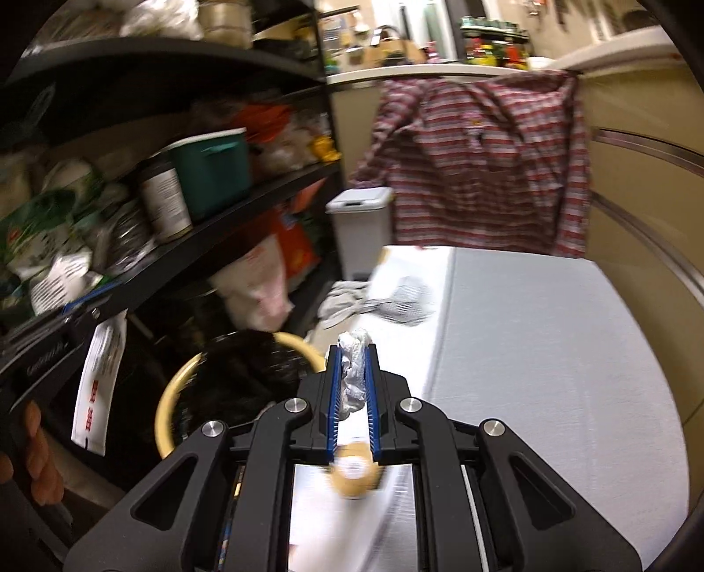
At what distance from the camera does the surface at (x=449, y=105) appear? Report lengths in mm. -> 770 mm.
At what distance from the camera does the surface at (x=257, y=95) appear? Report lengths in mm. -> 781 mm.
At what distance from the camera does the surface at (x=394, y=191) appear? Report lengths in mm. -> 990 mm.
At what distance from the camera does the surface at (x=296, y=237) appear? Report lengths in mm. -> 849 mm.
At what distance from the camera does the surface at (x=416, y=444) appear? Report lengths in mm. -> 67 mm.
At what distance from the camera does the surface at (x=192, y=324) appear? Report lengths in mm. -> 541 mm.
